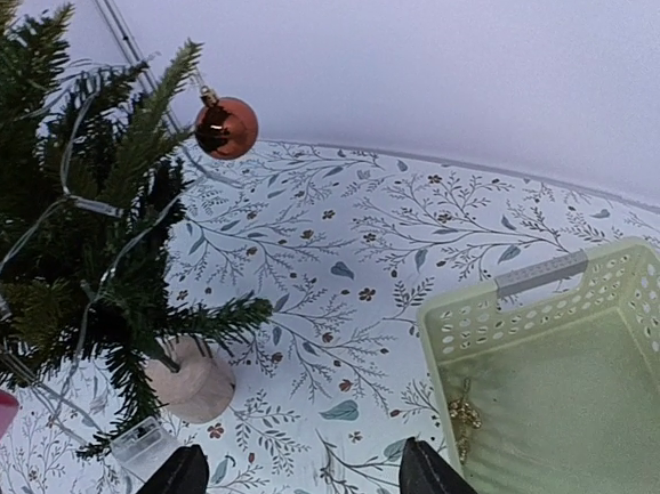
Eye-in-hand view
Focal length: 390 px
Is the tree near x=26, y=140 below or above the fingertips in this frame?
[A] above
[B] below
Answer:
[A] above
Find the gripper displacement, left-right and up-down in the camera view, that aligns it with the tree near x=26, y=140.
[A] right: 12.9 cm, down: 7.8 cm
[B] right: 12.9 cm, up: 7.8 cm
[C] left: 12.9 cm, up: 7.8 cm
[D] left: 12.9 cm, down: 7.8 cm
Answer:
[C] left: 12.9 cm, up: 7.8 cm
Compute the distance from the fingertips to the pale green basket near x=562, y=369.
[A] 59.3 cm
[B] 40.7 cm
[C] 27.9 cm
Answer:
[C] 27.9 cm
